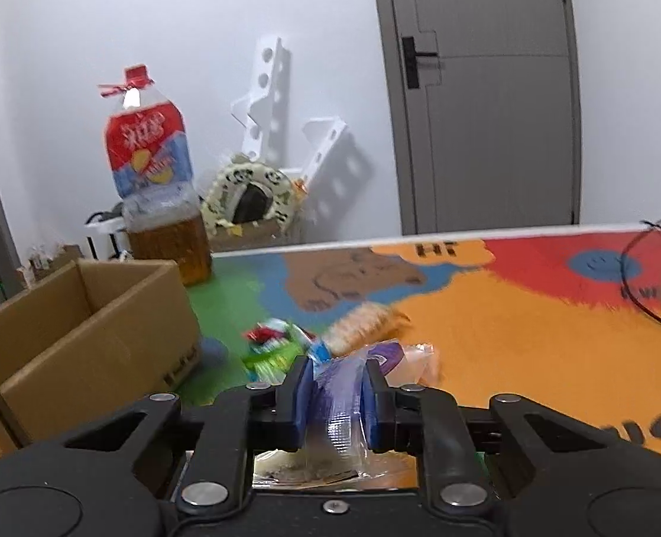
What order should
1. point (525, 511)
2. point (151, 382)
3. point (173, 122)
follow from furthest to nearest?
point (173, 122) > point (151, 382) > point (525, 511)

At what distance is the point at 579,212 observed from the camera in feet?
6.059

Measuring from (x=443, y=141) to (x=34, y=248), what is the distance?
2.499 meters

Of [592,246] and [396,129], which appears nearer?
[592,246]

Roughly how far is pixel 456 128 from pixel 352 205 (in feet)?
1.939

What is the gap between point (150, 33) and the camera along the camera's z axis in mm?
1812

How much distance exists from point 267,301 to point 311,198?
5.225 feet

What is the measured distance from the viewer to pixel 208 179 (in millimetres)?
1794

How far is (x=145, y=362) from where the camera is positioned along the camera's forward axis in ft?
1.030

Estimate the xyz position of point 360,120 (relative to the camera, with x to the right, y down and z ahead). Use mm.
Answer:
(130, -649, 1863)

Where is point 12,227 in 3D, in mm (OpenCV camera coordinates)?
(-2046, -251, 2299)

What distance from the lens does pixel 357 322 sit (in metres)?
0.376

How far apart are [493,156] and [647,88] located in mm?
836

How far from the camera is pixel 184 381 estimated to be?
372mm

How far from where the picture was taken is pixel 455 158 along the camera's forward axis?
1.862 metres

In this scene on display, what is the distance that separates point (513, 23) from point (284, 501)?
2016 millimetres

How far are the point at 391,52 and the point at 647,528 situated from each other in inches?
76.30

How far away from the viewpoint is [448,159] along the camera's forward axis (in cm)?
187.0

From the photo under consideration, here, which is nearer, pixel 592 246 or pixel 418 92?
pixel 592 246

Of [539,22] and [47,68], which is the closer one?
[539,22]

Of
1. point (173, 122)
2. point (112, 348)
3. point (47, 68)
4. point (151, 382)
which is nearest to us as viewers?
point (112, 348)

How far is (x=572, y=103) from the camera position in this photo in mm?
1656

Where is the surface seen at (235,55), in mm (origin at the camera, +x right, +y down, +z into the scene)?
(-434, -964, 1814)
